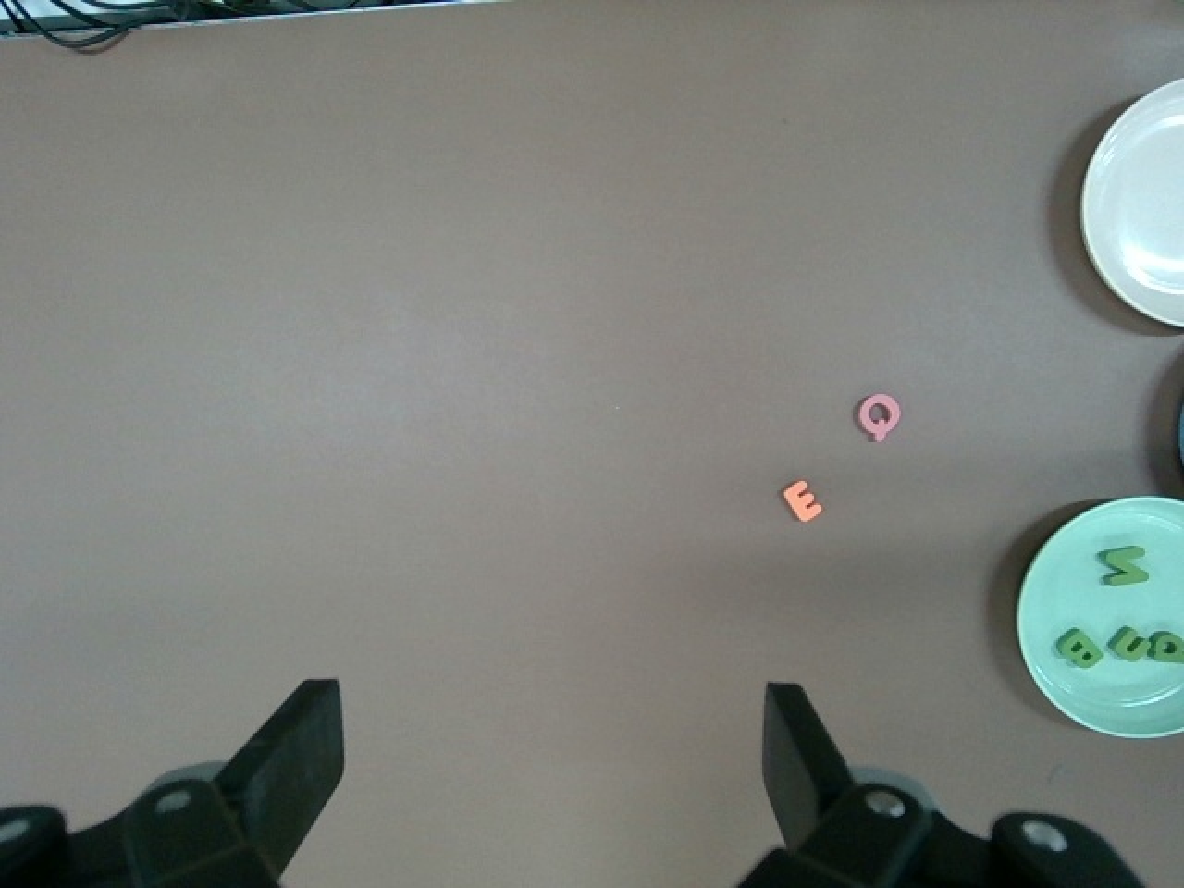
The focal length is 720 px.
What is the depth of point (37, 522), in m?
0.635
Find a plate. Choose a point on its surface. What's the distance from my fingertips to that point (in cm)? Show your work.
Where the fingertips would meet: pixel (552, 723), depth ≈ 16.4 cm
Plate: pixel (1083, 583), depth ≈ 60.0 cm
Forward = object depth - fingertip depth = 60.0 - 16.4 = 43.6 cm
Right of the fingertips ≈ 42.0 cm
Down from the fingertips ≈ 4.9 cm
Distance = sqrt(forward^2 + right^2 + down^2) = sqrt(43.6^2 + 42.0^2 + 4.9^2) = 60.7 cm
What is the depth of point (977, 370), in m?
0.599
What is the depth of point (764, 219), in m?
0.600
